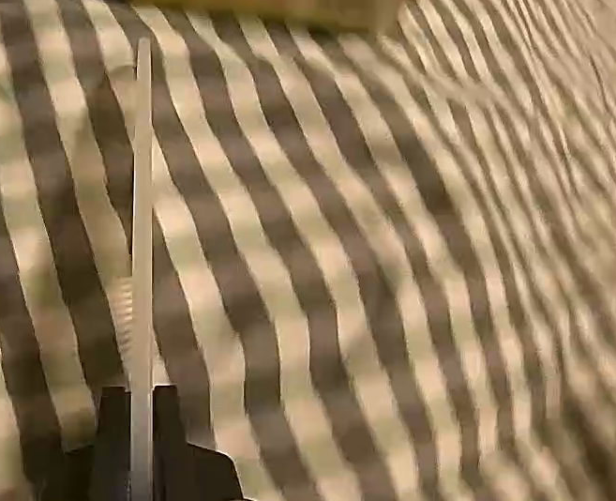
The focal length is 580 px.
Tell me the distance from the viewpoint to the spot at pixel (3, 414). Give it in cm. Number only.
10.2

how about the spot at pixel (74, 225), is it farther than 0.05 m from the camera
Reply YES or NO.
YES.

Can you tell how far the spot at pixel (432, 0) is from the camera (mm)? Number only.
239

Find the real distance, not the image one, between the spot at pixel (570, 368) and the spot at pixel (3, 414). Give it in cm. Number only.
16.9

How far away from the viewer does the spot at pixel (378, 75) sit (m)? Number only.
0.197

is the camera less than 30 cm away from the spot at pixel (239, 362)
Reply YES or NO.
YES.

